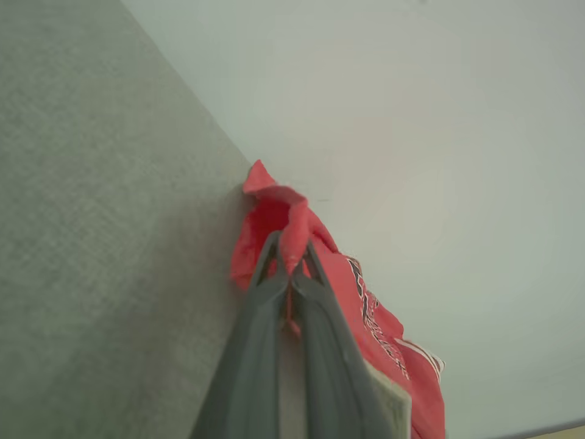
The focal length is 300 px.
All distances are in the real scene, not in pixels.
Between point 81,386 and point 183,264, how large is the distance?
0.048 metres

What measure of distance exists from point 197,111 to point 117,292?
0.380ft

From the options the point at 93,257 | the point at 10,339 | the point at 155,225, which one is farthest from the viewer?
the point at 155,225

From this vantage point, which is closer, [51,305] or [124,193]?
[51,305]

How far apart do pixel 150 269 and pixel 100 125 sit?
5.2cm

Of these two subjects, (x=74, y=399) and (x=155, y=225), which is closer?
(x=74, y=399)

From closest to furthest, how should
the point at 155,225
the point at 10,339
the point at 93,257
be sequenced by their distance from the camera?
the point at 10,339
the point at 93,257
the point at 155,225

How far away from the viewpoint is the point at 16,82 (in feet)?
0.253

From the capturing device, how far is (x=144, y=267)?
0.289ft

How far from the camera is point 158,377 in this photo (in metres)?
0.077

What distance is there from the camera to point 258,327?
0.068 meters

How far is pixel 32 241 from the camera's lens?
2.55 inches

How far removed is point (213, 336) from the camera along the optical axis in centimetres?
10.0

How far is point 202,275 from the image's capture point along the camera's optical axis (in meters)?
0.108

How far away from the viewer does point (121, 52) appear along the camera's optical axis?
0.126 meters

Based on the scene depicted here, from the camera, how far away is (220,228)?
13.2 cm

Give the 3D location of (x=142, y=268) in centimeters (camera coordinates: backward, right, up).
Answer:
(-8.8, -4.6, -1.5)

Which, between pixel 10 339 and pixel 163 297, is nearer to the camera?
pixel 10 339

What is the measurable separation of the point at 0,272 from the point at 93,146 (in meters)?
0.048

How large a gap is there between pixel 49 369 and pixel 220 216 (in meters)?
0.088

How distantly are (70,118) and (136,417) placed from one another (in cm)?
8.9

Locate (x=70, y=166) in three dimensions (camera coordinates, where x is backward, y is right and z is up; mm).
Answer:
(-81, -63, 15)

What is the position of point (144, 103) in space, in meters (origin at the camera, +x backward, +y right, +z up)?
(-0.123, -0.062, 0.049)
